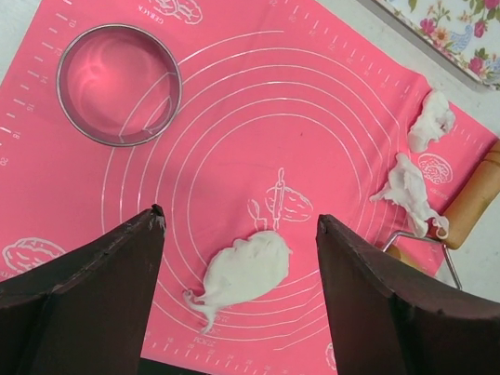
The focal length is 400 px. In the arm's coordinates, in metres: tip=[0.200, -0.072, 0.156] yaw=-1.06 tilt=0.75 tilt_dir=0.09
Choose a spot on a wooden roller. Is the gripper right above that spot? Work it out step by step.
Wooden roller: at (496, 169)
Going straight down, the gripper lands at: (173, 156)
Offset right in the image ≈ 0.284 m
Offset up in the image ≈ -0.024 m
Image right, in the arm's axes = (cos(yaw), sin(yaw)) = (cos(-1.06), sin(-1.06)) = (0.489, -0.872)
Image up, in the arm's axes = (-sin(yaw), cos(yaw)) = (0.872, 0.489)
Move = offset right · image right + offset up · image up = 0.284 · (0.489, -0.872) + (-0.024) · (0.872, 0.489) = (0.118, -0.259) m
New position = tip + move = (0.200, -0.072) + (0.118, -0.259) = (0.318, -0.331) m
Length of the move = √(0.118² + (-0.259)²) = 0.285 m
Lined up (within 0.02 m)? 0.285 ≥ 0.02, so no
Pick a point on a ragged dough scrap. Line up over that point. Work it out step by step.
Ragged dough scrap: at (247, 268)
Going straight down, the gripper lands at: (173, 156)
Offset right in the image ≈ 0.053 m
Offset up in the image ≈ -0.091 m
Image right, in the arm's axes = (cos(yaw), sin(yaw)) = (cos(-1.06), sin(-1.06)) = (0.489, -0.872)
Image up, in the arm's axes = (-sin(yaw), cos(yaw)) = (0.872, 0.489)
Move = offset right · image right + offset up · image up = 0.053 · (0.489, -0.872) + (-0.091) · (0.872, 0.489) = (-0.053, -0.091) m
New position = tip + move = (0.200, -0.072) + (-0.053, -0.091) = (0.147, -0.163) m
Length of the move = √((-0.053)² + (-0.091)²) = 0.105 m
Lined up already (within 0.02 m)? 0.105 ≥ 0.02, so no
